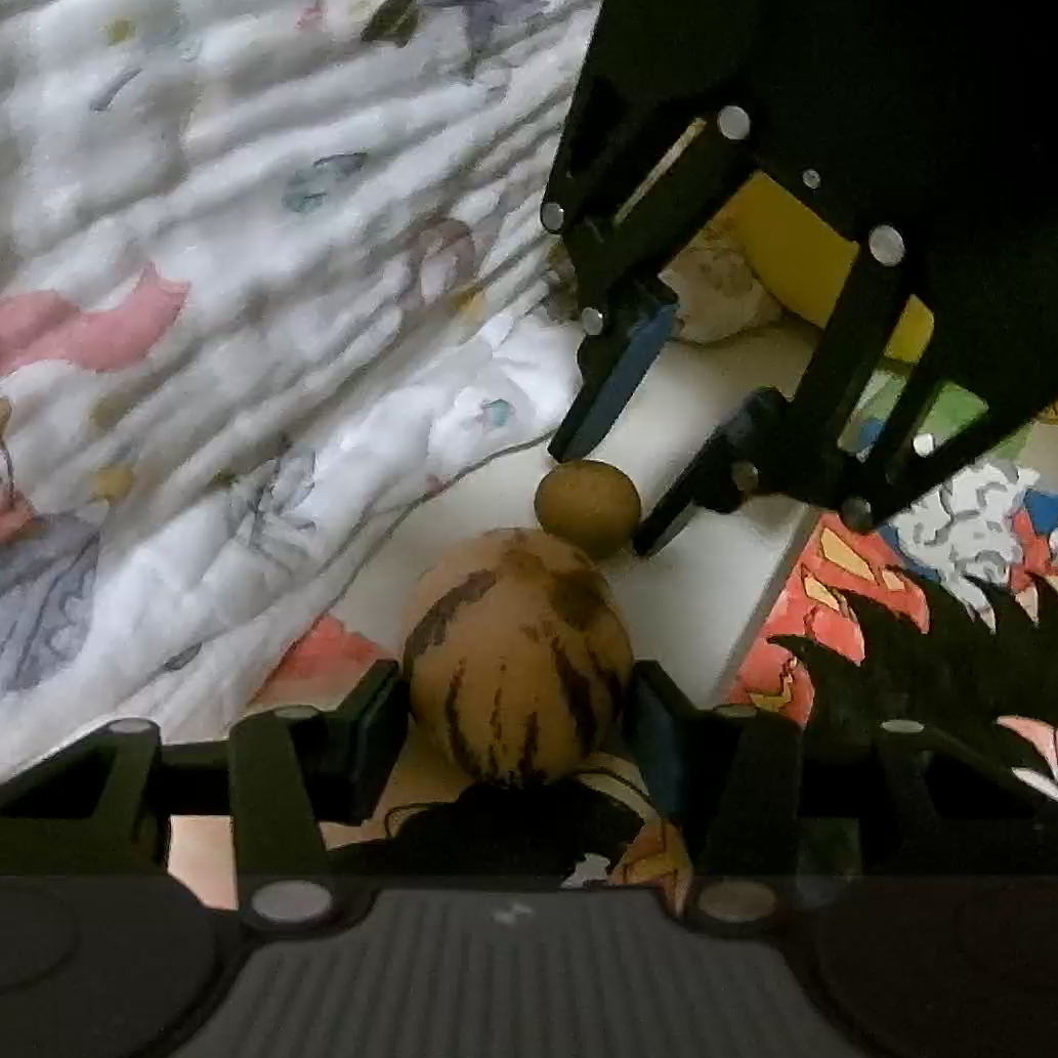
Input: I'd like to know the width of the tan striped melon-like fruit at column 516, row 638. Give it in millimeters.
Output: 43 mm
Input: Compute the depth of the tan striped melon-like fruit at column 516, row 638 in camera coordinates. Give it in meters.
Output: 0.136 m
